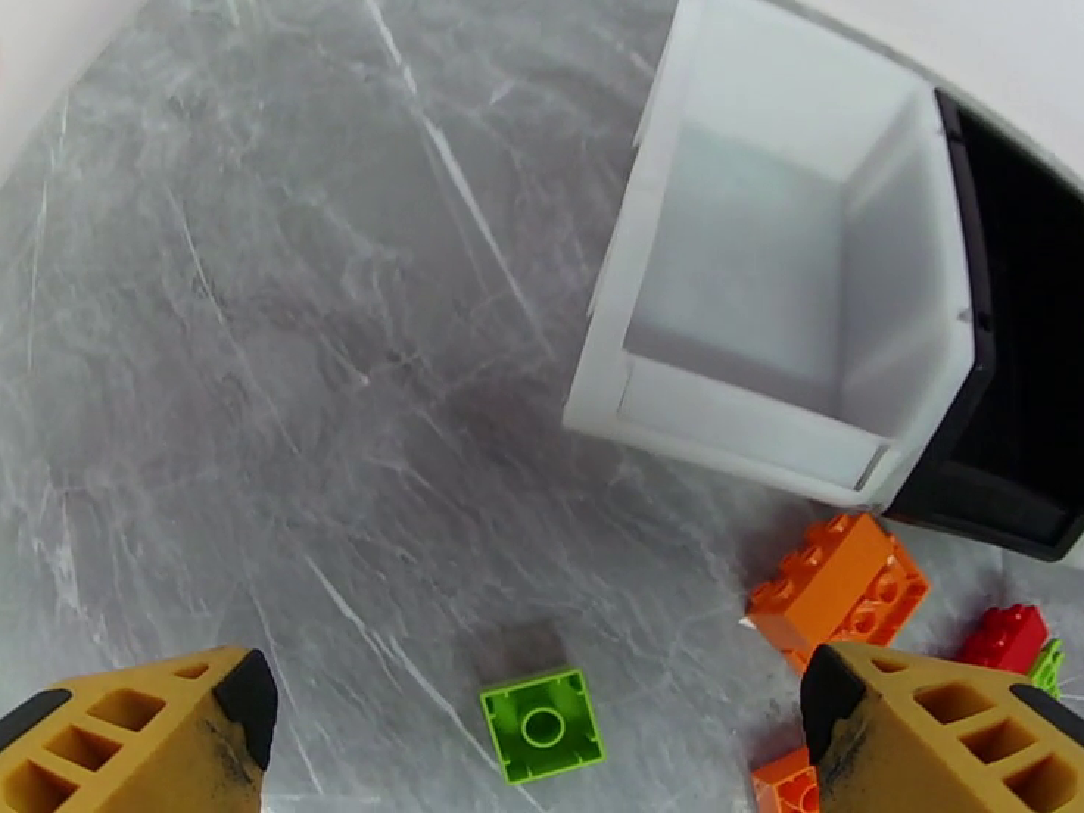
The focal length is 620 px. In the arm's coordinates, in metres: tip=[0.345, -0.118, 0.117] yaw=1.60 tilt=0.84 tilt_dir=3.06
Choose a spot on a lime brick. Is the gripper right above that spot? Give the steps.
Lime brick: at (544, 723)
Going straight down, the gripper lands at: (507, 645)
Offset right in the image ≈ 0.010 m
Offset up in the image ≈ -0.025 m
Image right, in the arm's axes = (cos(yaw), sin(yaw)) = (cos(1.60), sin(1.60)) = (-0.029, 1.000)
Image up, in the arm's axes = (-sin(yaw), cos(yaw)) = (-1.000, -0.029)
Move = offset right · image right + offset up · image up = 0.010 · (-0.029, 1.000) + (-0.025) · (-1.000, -0.029) = (0.025, 0.011) m
New position = tip + move = (0.345, -0.118) + (0.025, 0.011) = (0.370, -0.107) m
Length of the move = √(0.025² + 0.011²) = 0.027 m
Lined up (within 0.02 m)? 0.027 ≥ 0.02, so no
